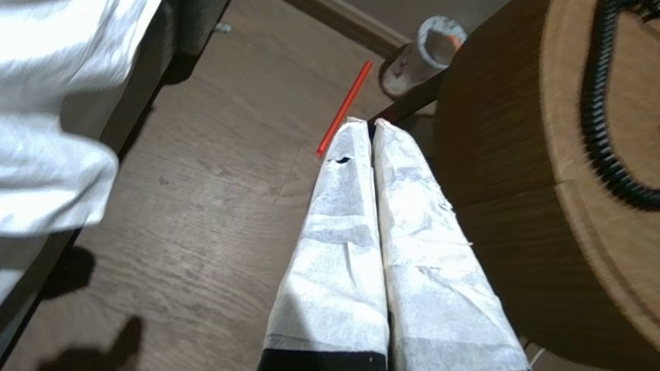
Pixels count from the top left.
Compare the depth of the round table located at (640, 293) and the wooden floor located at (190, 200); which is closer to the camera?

the round table

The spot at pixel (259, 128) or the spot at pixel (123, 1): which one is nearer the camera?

the spot at pixel (123, 1)

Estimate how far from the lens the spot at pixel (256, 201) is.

88.1 cm

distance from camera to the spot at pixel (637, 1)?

39.2 cm

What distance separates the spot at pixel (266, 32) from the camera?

94.9 cm

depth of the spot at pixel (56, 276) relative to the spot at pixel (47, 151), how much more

46.7 cm

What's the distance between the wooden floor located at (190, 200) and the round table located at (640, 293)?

66.9 cm

